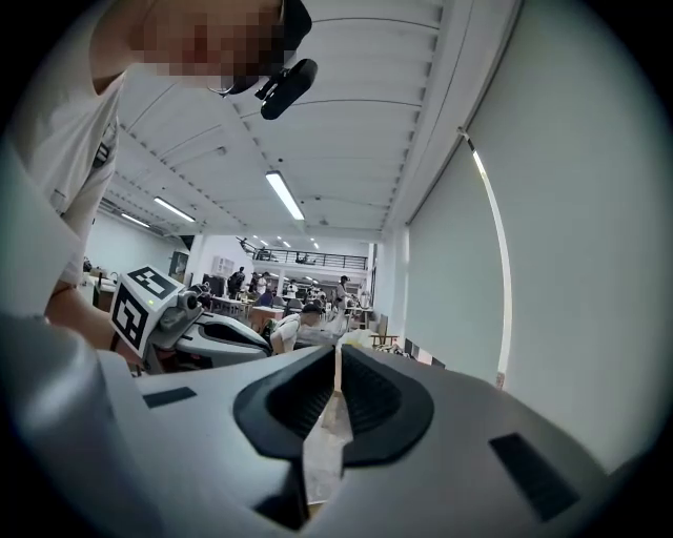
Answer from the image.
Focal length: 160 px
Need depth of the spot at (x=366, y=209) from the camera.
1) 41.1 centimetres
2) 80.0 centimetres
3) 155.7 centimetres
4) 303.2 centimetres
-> 4
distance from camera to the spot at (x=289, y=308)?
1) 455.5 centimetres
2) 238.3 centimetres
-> 1
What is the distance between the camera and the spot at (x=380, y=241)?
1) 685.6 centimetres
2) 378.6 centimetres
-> 2
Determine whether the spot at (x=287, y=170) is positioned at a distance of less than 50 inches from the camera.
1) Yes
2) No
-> 2
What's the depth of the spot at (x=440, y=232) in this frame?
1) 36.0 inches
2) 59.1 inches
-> 2
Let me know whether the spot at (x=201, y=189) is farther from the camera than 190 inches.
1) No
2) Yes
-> 1
